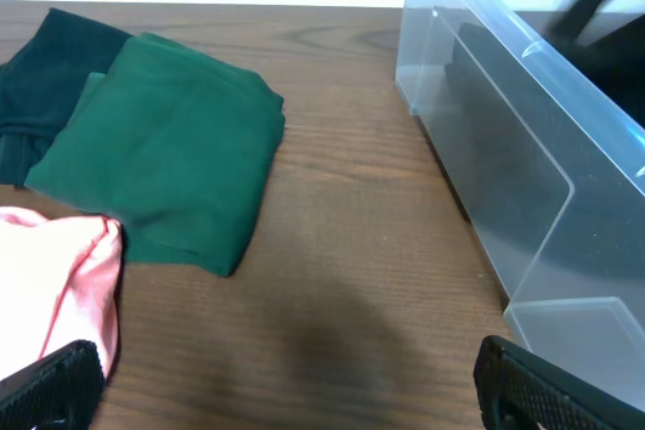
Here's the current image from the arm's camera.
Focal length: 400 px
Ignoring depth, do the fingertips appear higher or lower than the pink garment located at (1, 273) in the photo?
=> Lower.
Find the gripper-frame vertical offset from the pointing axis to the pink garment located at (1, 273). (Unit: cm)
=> Down: 4.1 centimeters.
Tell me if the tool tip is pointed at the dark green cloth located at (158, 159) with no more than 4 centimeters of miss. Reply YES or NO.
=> NO.
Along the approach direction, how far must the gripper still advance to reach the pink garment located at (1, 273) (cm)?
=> ~9.7 centimeters.
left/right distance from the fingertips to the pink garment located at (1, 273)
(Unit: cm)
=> Left: 14.2 centimeters.
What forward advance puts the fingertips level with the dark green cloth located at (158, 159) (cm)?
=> ~15.9 centimeters.
